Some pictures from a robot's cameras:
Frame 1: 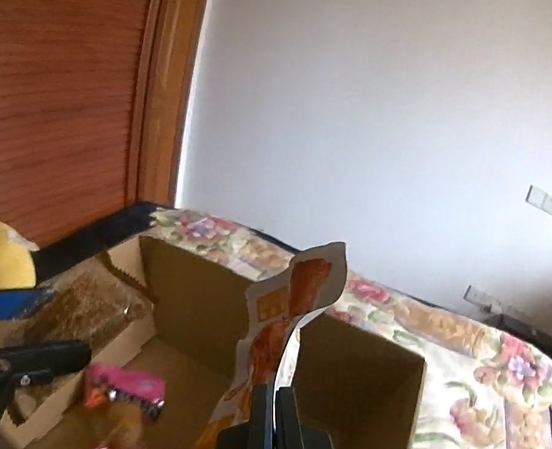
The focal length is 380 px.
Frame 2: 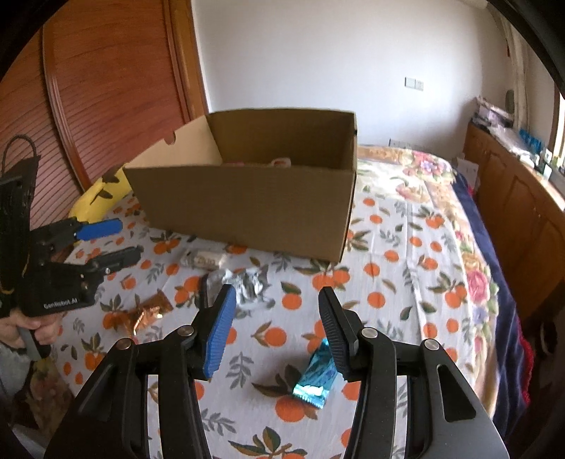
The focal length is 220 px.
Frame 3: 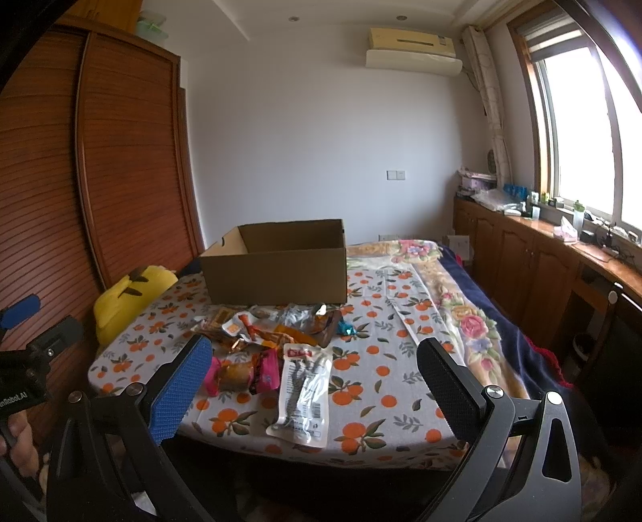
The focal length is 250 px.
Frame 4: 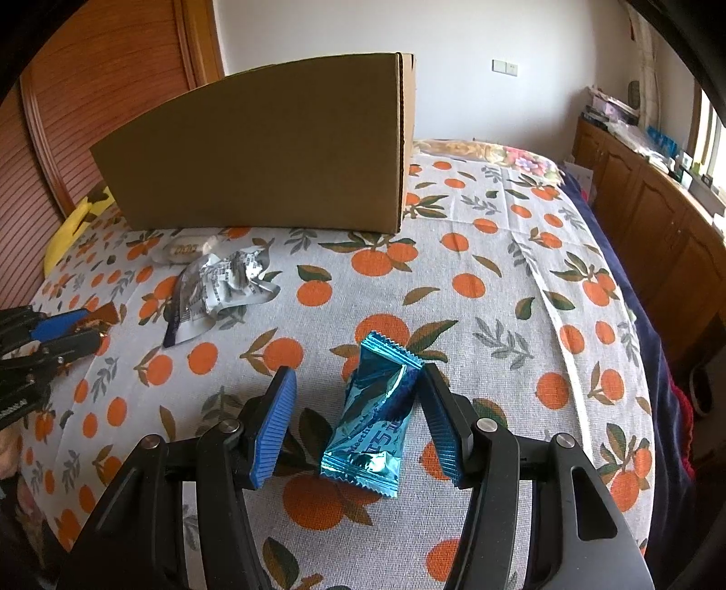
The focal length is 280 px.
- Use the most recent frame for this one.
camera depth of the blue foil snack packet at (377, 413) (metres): 0.098
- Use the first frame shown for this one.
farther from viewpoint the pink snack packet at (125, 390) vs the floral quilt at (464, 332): floral quilt
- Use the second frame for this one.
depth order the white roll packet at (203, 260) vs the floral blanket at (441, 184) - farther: floral blanket
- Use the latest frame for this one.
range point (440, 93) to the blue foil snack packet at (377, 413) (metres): 1.954
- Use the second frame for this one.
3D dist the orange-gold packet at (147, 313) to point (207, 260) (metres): 0.099
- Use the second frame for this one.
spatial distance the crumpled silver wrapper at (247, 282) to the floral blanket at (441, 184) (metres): 1.045
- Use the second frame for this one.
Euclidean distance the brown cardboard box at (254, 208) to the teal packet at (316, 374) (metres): 0.169
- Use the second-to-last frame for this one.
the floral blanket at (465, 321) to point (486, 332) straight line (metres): 0.095
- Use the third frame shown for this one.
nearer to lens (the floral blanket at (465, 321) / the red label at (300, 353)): red label
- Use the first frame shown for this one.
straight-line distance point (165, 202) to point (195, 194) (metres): 0.216
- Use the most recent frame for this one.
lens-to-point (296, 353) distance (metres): 0.137
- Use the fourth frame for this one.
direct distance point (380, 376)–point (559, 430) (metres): 0.094
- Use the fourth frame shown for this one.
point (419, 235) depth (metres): 0.190
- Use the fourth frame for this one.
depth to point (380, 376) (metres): 0.107
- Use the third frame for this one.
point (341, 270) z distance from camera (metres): 0.468
